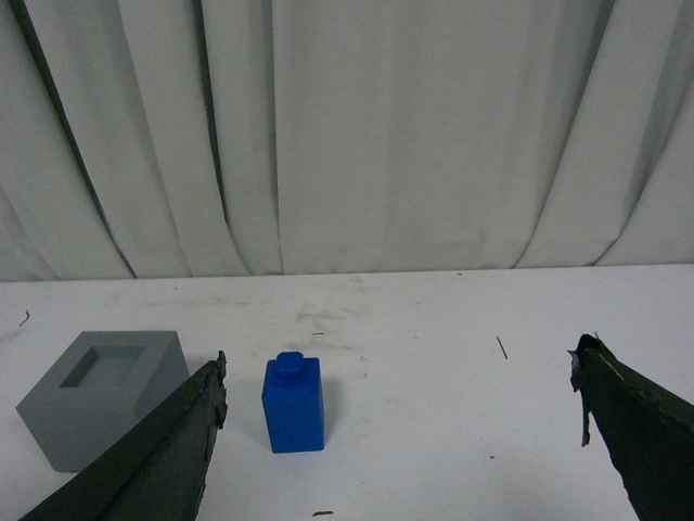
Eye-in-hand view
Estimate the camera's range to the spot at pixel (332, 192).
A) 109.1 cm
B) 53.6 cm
B)
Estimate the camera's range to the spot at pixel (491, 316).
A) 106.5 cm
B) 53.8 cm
B)
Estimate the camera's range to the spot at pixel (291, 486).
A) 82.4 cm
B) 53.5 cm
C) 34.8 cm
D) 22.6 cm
C)
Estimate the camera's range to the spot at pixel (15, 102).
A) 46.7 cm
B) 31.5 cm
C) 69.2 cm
A)
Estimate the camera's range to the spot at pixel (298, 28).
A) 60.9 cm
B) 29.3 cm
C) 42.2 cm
C)
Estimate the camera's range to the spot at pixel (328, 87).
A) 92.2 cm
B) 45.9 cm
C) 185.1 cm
B)
